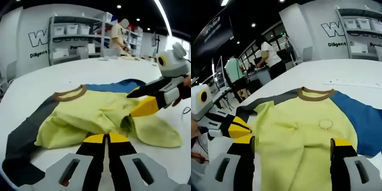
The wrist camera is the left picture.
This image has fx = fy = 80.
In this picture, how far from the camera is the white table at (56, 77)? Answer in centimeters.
Close to 49.0 centimeters.

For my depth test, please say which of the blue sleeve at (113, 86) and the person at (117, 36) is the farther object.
The farther one is the person.

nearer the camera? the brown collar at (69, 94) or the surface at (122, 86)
Looks like the brown collar at (69, 94).

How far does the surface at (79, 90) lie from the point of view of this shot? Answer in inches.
Somewhere near 12.9 inches.

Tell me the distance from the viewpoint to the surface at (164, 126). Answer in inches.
I'd estimate 6.6 inches.

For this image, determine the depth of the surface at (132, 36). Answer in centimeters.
It's about 325.9 centimeters away.

